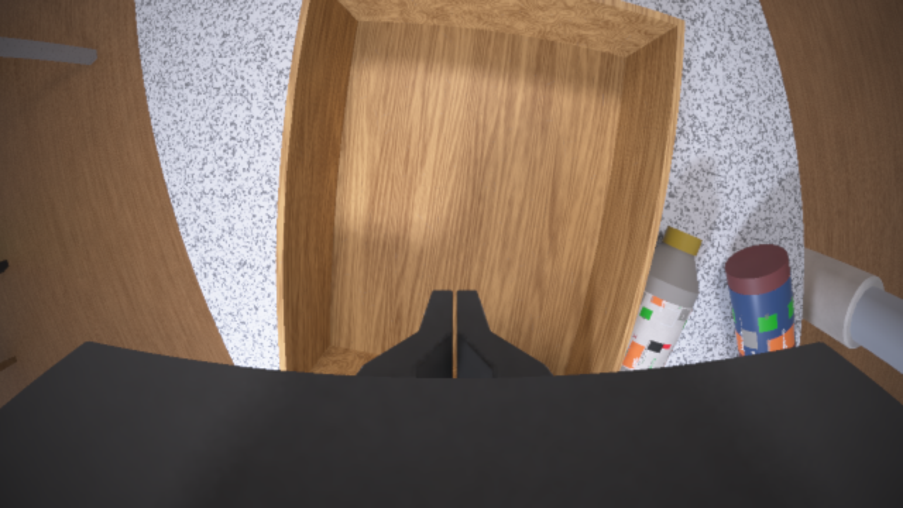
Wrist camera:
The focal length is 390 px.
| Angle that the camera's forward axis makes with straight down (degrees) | 15 deg |
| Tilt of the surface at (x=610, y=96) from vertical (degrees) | 90 deg |
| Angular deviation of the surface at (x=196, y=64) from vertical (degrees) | 90 deg |
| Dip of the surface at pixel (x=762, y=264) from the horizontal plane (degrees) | 90 deg |
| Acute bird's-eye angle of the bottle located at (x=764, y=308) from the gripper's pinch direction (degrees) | 64 deg |
